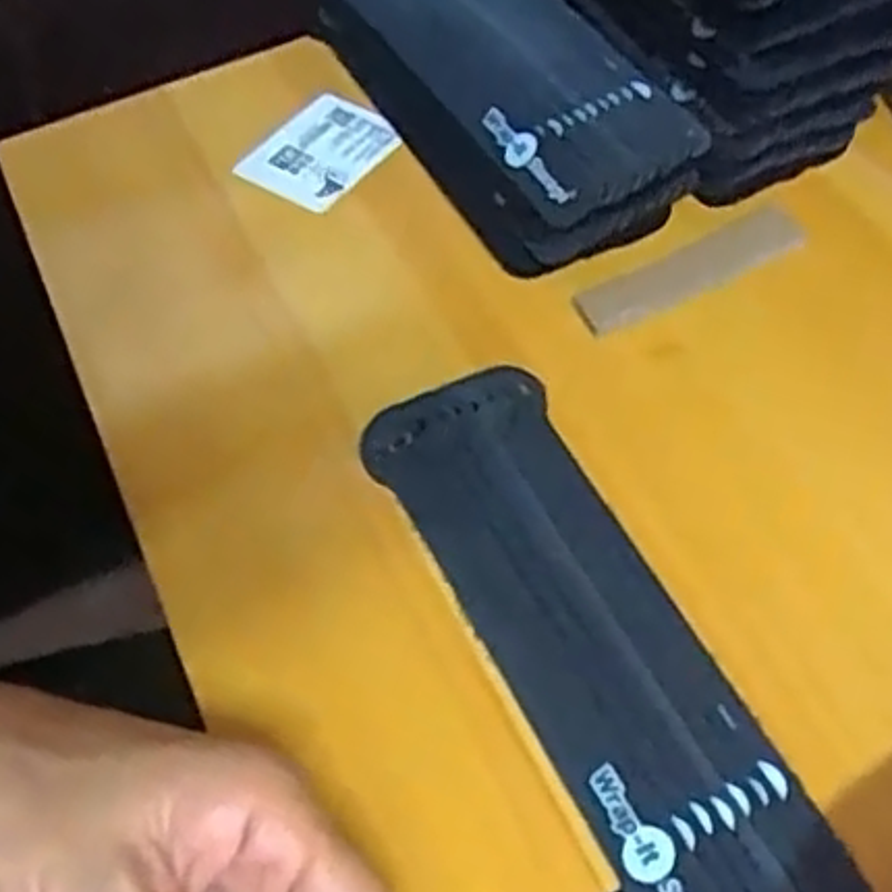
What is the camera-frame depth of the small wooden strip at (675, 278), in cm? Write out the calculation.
Edge pixels: (582, 321), (795, 219)
Actual span across the view ≈ 8.5 cm
Apparent span = √((795 - 582)² + (321 - 219)²) = 236 px
Focal length ≈ 1170 px
Distance = focal length × actual span / apparent span = 1170 × 8.5 / 236 = 42.1 cm
